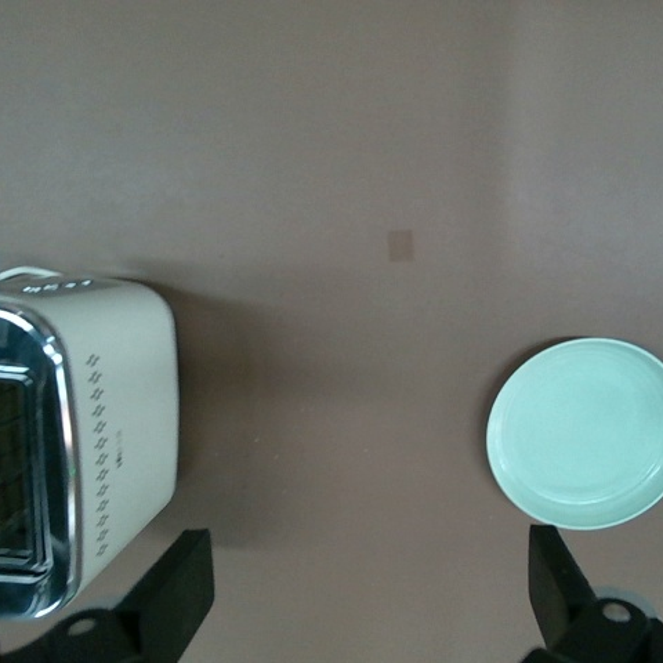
> Tell me the sideways distance I'd have to cover to line up with the pale green plate near [591, 433].
20cm to the right
> Side of the toaster near [64, 430] with respect to the end effector: left or right?
Left
